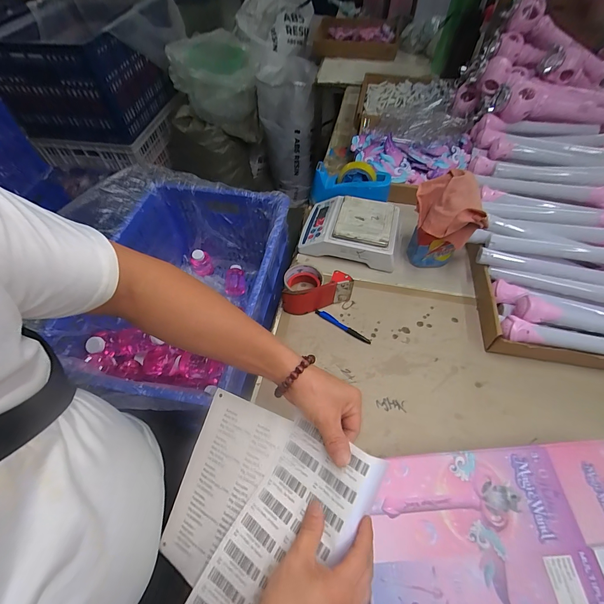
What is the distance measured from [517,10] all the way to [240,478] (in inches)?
56.18

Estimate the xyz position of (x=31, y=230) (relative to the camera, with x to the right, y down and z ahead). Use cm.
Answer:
(-20.3, -5.3, 23.2)

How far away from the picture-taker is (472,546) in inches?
15.03

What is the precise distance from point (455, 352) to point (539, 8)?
1162 millimetres

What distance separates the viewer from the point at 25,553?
0.675 feet

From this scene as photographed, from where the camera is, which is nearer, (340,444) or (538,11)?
(340,444)

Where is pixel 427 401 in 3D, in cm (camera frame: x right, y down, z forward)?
(22.4, 17.7, 55.3)

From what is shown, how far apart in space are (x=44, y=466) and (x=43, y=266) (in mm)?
150

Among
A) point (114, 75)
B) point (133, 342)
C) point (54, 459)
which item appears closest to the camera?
point (54, 459)

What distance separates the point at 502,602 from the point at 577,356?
421 millimetres

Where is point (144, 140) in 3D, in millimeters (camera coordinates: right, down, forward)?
(-935, -962, 1843)

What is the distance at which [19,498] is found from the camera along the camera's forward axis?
211mm

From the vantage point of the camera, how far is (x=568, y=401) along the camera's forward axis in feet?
1.828

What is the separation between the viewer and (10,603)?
0.194 metres

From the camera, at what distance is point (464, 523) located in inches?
15.50

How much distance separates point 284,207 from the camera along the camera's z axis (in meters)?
0.708

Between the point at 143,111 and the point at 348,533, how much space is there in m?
2.238

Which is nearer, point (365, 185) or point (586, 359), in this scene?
point (586, 359)

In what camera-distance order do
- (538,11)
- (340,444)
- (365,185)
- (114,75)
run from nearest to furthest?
(340,444), (365,185), (538,11), (114,75)

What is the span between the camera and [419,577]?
366 mm

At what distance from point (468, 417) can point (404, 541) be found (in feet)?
0.791

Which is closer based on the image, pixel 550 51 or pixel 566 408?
pixel 566 408

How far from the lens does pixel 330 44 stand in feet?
5.250
